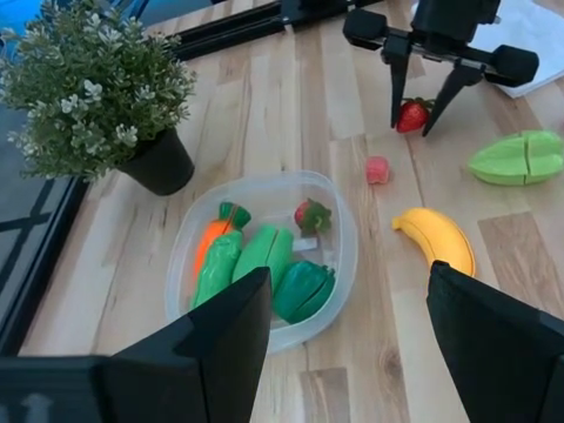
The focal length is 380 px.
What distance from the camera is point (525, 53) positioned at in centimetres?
33.2

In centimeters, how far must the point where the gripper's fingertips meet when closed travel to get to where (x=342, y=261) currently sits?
19.9

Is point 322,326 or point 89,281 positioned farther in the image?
point 89,281

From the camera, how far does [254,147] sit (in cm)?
49.8

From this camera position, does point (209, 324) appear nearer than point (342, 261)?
Yes

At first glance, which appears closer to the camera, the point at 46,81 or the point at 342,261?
the point at 342,261

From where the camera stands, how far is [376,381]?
0.942 ft

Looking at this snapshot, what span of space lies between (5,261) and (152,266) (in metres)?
2.151

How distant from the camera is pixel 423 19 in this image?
1.109ft

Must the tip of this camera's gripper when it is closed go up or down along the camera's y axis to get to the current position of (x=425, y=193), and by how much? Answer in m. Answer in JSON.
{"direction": "up", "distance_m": 0.038}

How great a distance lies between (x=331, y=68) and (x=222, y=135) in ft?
0.601

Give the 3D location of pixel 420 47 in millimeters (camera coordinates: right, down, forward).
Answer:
(138, -164, 372)

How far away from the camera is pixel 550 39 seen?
422 millimetres

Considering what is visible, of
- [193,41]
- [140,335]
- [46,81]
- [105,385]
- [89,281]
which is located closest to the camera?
[105,385]

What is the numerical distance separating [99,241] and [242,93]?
0.944ft

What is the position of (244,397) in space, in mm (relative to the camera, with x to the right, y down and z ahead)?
(-8, 40, 82)

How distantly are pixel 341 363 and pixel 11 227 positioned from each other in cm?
255.7

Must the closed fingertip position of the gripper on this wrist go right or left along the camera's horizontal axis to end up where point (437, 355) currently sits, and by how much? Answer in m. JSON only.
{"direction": "right", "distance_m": 0.101}

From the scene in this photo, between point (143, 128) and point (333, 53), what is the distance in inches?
12.54

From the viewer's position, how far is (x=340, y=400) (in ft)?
0.947

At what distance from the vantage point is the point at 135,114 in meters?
0.377

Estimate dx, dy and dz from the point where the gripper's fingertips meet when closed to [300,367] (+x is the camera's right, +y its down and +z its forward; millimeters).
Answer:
(-3, 109, 206)

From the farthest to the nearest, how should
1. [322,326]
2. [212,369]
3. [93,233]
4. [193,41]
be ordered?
[193,41], [93,233], [322,326], [212,369]

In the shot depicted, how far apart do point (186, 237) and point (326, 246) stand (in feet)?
0.455

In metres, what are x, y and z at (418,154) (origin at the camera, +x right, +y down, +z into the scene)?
(0.148, -0.061, 0.400)

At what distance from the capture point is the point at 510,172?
0.319 m

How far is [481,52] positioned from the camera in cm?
35.3
